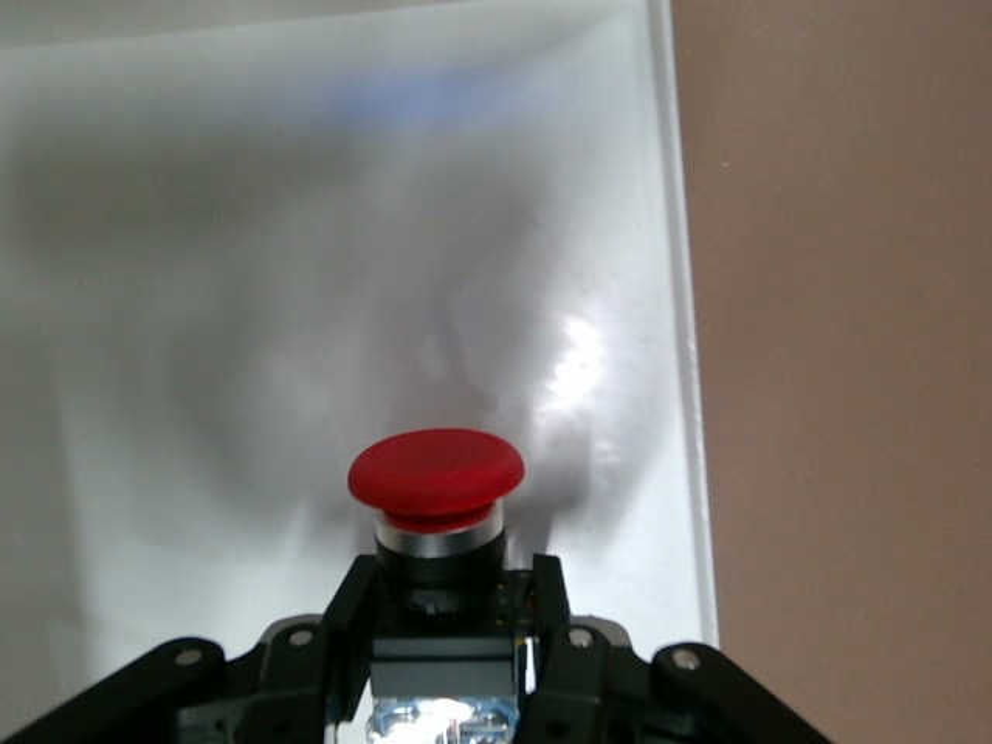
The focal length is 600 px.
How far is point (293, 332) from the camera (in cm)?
19.1
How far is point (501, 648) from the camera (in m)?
0.126
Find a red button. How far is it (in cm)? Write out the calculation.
Pixel: (436, 479)
Endpoints: (347, 481), (520, 481)
Span in pixels = 520 - 347 = 173 px
Real span ≈ 3.8 cm
Depth = focal length × real span / span in pixels = 600 × 3.8 / 173 = 13.2 cm
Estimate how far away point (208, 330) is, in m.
0.190
